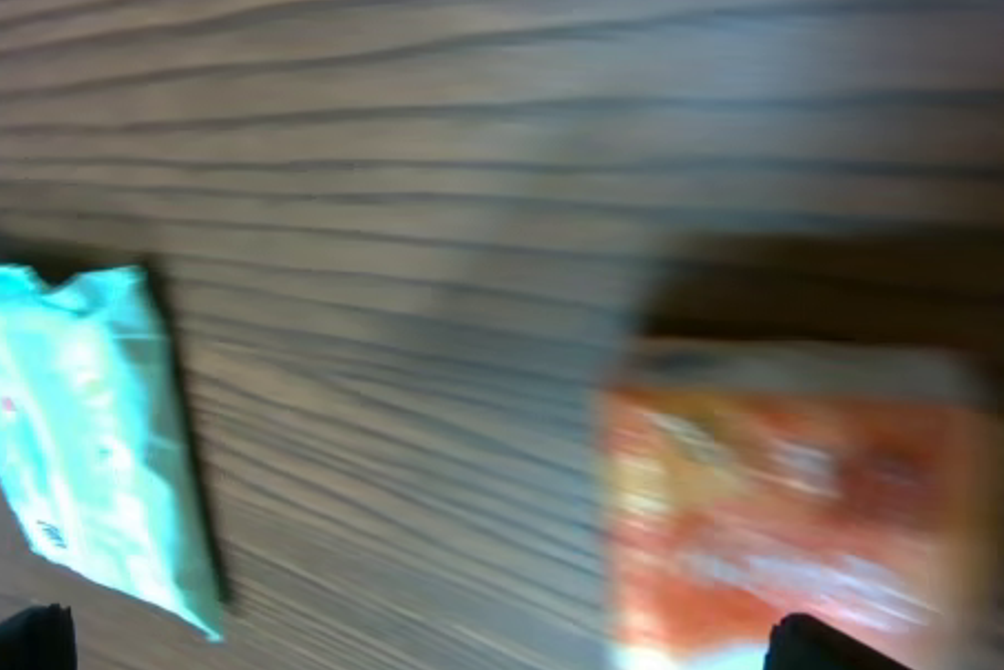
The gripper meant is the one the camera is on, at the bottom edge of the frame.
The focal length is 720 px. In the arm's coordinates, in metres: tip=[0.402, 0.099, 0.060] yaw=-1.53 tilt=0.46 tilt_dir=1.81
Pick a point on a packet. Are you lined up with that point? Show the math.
Packet: at (808, 454)
Going straight down, the gripper lands at: (567, 414)
Error right in the picture ≈ 0.042 m
Error up in the picture ≈ 0.017 m, ignoring height (the point only appears below the landing spot because of the viewpoint)
Picture right, in the arm's axes = (cos(yaw), sin(yaw)) = (cos(-1.53), sin(-1.53)) = (0.041, -0.999)
Picture up, in the arm's axes = (-sin(yaw), cos(yaw)) = (0.999, 0.041)
Move = error right × picture right + error up × picture up = 0.042 × (0.041, -0.999) + 0.017 × (0.999, 0.041) = (0.019, -0.041) m
Target = tip + move = (0.402, 0.099) + (0.019, -0.041) = (0.421, 0.058) m
Distance to move = √(0.019² + (-0.041)²) = 0.045 m
Lined up (within 0.02 m)? 0.045 ≥ 0.02, so no
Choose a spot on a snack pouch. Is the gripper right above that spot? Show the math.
Snack pouch: at (60, 350)
Going straight down, the gripper lands at: (567, 414)
Error right in the picture ≈ -0.122 m
Error up in the picture ≈ -0.004 m
Picture right, in the arm's axes = (cos(yaw), sin(yaw)) = (cos(-1.53), sin(-1.53)) = (0.041, -0.999)
Picture up, in the arm's axes = (-sin(yaw), cos(yaw)) = (0.999, 0.041)
Move = error right × picture right + error up × picture up = -0.122 × (0.041, -0.999) + (-0.004) × (0.999, 0.041) = (-0.009, 0.122) m
Target = tip + move = (0.402, 0.099) + (-0.009, 0.122) = (0.393, 0.221) m
Distance to move = √((-0.009)² + 0.122²) = 0.122 m
Lined up (within 0.02 m)? 0.122 ≥ 0.02, so no
